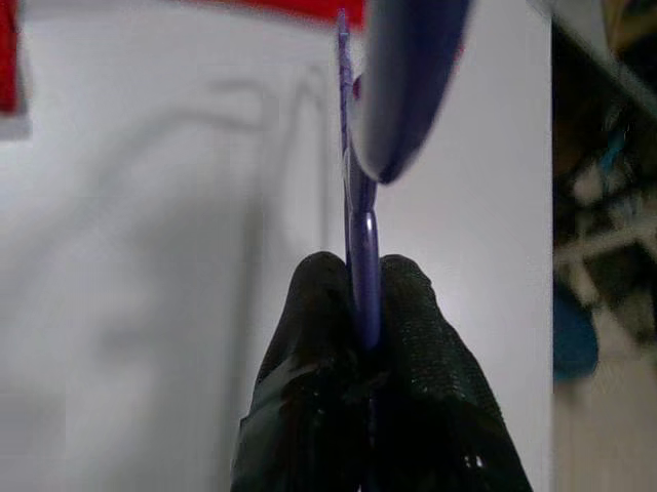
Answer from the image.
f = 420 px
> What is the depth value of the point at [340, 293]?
7.5 cm
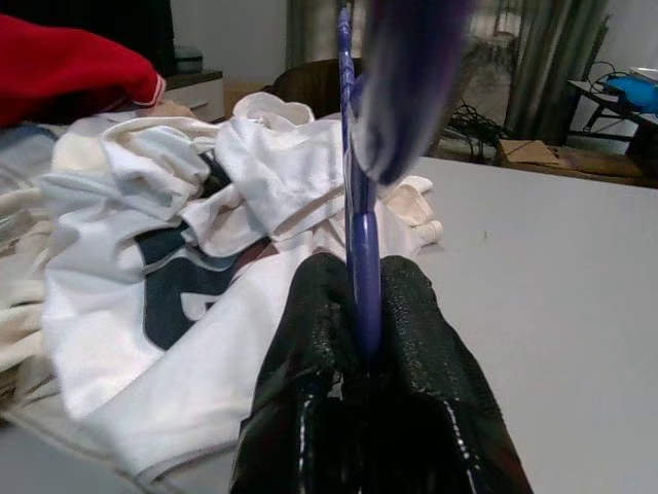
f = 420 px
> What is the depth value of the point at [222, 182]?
24.8 cm
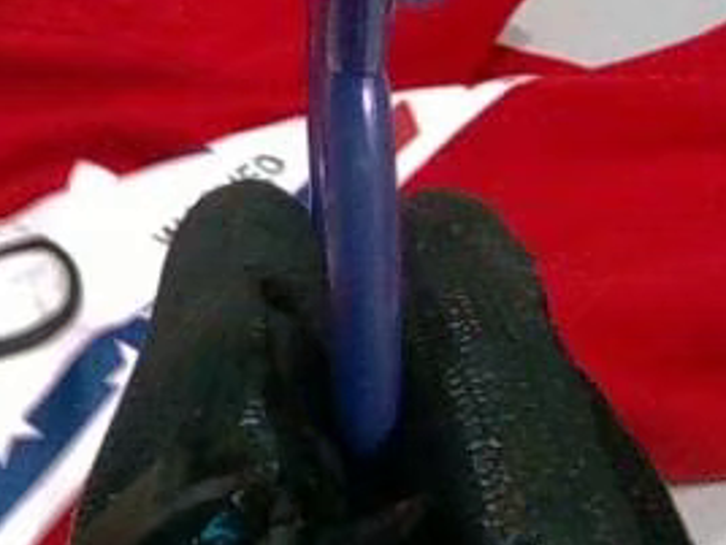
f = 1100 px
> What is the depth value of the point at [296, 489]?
6.1 cm
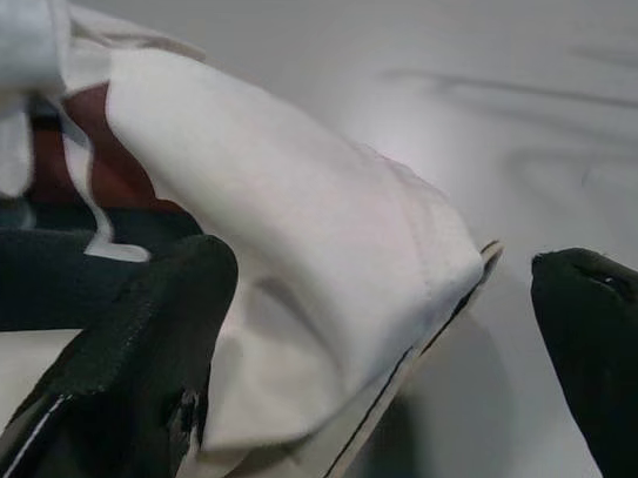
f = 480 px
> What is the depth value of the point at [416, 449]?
12.8 cm
